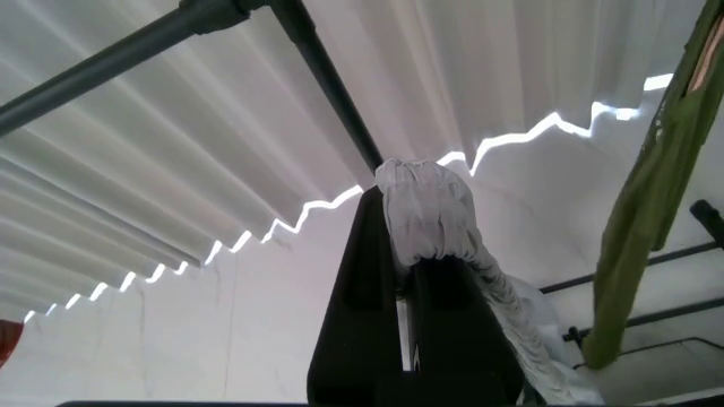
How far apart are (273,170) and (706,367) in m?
1.40

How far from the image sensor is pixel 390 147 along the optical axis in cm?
140.3

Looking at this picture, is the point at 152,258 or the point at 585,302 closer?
the point at 585,302

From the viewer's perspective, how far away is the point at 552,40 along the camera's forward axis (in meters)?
1.11

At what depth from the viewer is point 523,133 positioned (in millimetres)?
1409

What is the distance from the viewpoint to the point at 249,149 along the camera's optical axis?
1.31 metres

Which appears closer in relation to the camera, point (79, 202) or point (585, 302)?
point (585, 302)

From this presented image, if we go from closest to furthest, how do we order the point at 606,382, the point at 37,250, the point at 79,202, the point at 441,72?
the point at 606,382
the point at 441,72
the point at 79,202
the point at 37,250

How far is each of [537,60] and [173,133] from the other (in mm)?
1196

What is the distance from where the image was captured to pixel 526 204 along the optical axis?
127.3 cm

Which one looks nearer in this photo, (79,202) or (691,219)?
(691,219)

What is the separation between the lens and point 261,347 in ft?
4.54

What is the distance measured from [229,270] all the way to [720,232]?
171.8 centimetres

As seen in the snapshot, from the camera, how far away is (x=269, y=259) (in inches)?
62.60

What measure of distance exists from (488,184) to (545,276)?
0.39m

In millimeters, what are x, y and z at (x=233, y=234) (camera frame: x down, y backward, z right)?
(128, -1660, -573)

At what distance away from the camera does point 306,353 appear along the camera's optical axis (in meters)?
1.29

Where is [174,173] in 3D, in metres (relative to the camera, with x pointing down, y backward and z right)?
(-0.118, -1.305, -0.663)

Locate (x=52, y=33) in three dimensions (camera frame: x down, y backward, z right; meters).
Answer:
(-0.425, -0.882, -0.752)

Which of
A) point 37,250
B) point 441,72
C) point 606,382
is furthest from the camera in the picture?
point 37,250

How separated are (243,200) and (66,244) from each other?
31.65 inches

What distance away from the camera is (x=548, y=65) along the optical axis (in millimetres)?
1188

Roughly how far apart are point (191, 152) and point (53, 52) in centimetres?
43.8
